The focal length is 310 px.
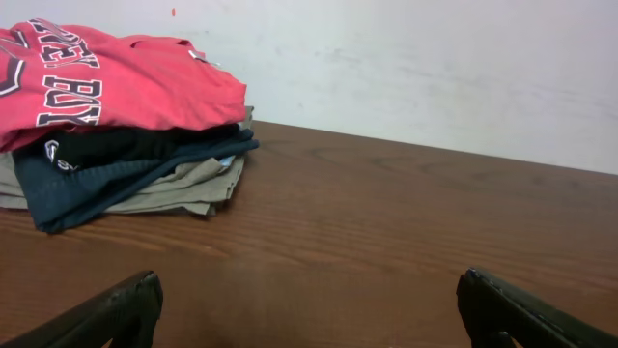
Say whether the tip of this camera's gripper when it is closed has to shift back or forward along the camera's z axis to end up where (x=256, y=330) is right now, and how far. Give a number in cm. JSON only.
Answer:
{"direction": "forward", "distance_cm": 15.9}

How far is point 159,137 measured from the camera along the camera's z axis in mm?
337

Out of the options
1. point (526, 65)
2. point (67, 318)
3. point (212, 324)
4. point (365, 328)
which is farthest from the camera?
point (526, 65)

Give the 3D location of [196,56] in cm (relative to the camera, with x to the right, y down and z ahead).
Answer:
(-14.2, -14.6, 38.5)

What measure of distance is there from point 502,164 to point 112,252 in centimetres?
68.7

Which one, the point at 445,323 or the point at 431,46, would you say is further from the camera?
the point at 431,46

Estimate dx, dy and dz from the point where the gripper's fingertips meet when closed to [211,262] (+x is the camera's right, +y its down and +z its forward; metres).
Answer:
(-0.096, 0.051, 0.208)

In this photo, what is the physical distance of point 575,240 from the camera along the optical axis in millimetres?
452

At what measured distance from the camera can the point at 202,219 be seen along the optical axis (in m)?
0.35

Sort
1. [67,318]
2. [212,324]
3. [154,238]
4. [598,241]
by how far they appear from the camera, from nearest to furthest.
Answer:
[67,318] < [212,324] < [154,238] < [598,241]

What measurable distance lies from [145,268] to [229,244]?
0.08 m

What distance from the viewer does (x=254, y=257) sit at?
0.32m

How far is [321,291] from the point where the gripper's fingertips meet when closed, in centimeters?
21.7

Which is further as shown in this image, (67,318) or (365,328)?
(365,328)

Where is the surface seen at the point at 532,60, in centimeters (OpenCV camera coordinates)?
(39.7, -20.6, 55.8)

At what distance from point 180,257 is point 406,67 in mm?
479

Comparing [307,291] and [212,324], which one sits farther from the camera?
[307,291]

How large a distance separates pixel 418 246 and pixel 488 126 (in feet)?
1.25

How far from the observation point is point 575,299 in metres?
0.35

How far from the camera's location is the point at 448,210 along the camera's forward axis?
46.0 cm

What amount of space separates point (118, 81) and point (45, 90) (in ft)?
0.20

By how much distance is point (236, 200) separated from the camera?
1.286 ft

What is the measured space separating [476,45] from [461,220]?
0.32 meters

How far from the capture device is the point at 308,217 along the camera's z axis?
38.8 cm

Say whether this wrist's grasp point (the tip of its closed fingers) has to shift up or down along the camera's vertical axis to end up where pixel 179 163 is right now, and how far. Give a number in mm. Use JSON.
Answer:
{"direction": "up", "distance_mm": 46}

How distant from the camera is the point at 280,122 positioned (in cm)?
61.4

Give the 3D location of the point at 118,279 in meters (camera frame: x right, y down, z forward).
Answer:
(-0.168, 0.091, 0.270)
